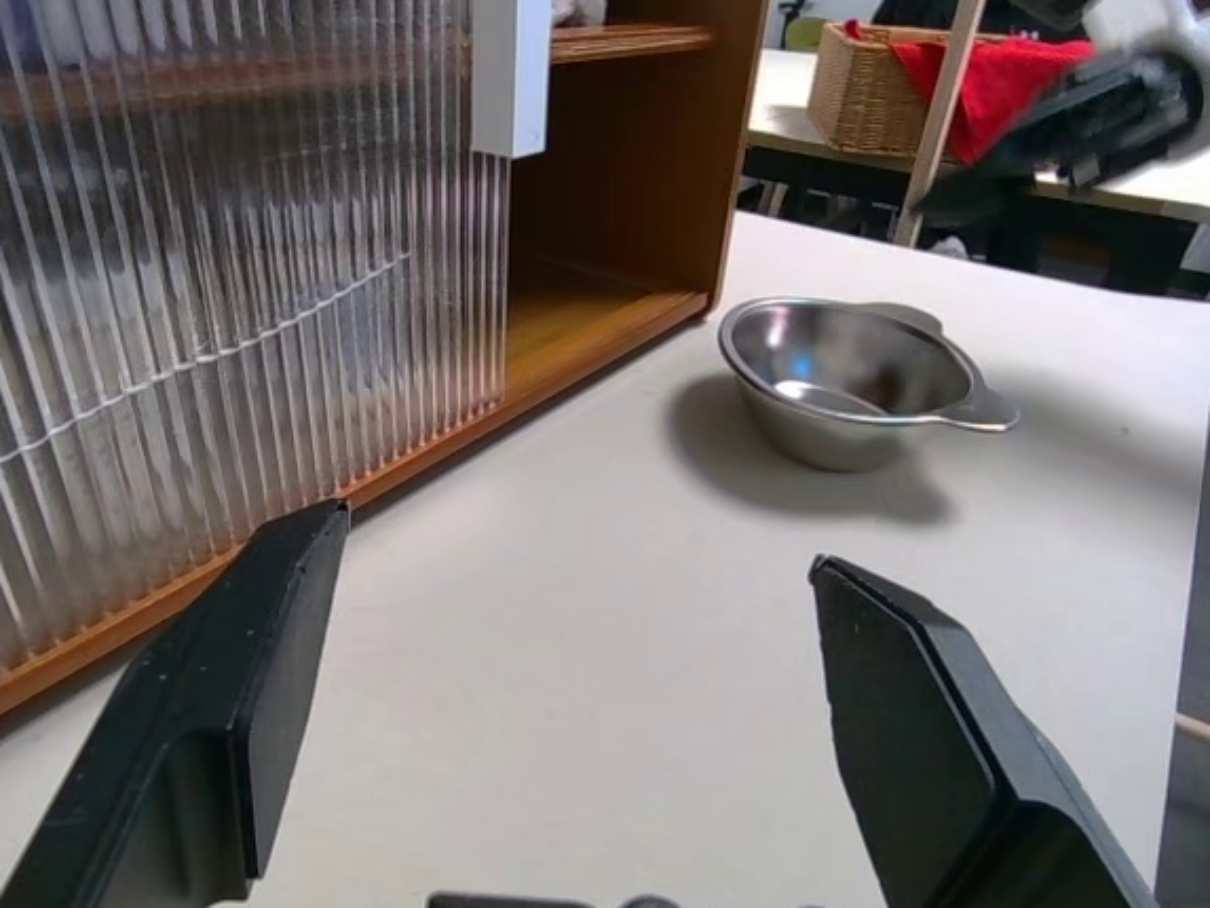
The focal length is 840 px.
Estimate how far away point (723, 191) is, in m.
0.475
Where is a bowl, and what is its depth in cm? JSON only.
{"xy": [845, 383], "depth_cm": 42.9}
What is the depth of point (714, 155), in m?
0.467
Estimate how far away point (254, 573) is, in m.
0.085
